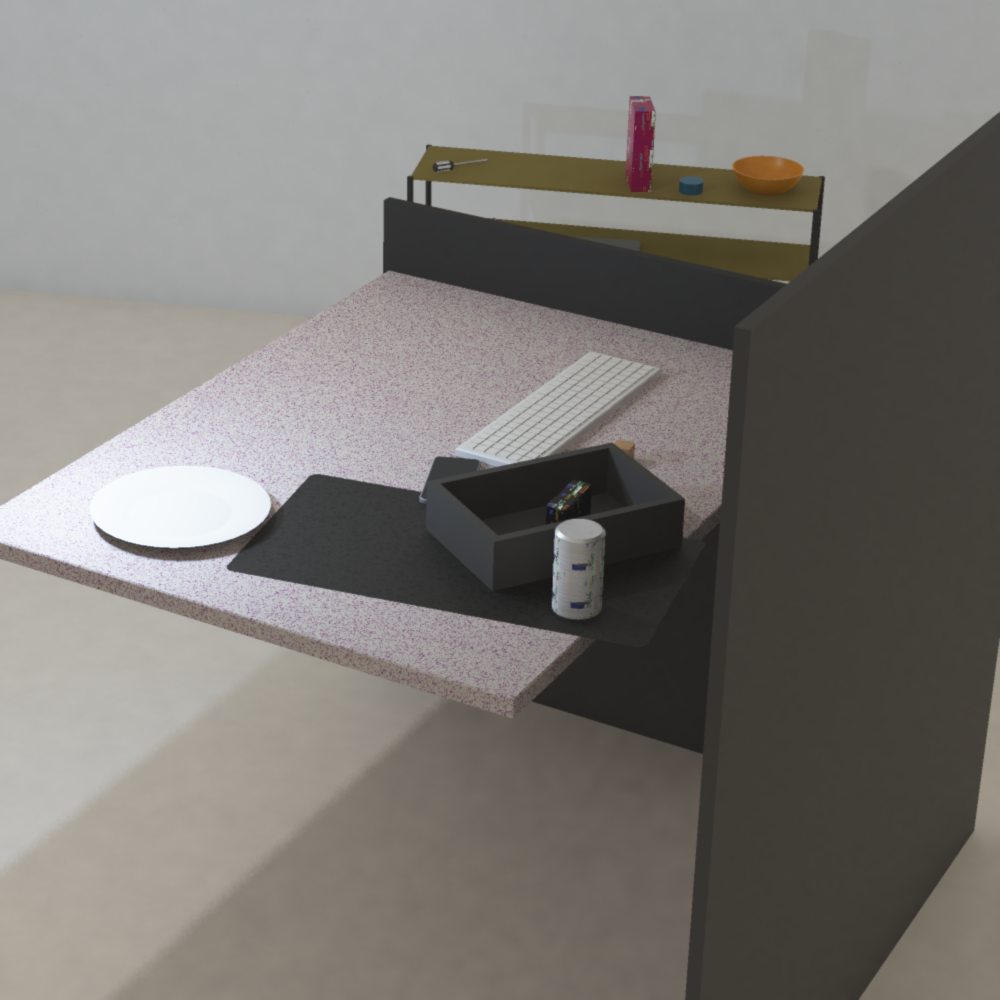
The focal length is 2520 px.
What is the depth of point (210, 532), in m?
3.520
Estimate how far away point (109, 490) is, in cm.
360.4
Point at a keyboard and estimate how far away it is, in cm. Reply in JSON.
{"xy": [560, 410], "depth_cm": 388.6}
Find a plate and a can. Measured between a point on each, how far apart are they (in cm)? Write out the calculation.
Plate: at (180, 506), depth ≈ 359.0 cm
Can: at (578, 569), depth ≈ 329.3 cm
Difference across the image ≈ 56.3 cm
Depth difference = 359.0 − 329.3 = 29.7 cm
Straight-line distance = √(difference across the image² + depth difference²) = √(56.3² + 29.7²) = 63.7 cm
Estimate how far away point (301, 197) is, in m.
6.118
